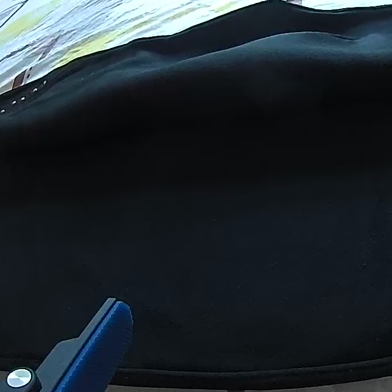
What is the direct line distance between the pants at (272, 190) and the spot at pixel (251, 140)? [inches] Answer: 1.6in.
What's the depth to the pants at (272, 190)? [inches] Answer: 7.2in.
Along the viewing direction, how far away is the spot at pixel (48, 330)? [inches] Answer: 7.0in.
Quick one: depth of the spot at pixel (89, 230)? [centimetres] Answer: 21.0cm.
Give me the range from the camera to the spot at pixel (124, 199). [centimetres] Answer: 21.6cm.
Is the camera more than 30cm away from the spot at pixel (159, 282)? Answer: Nope.
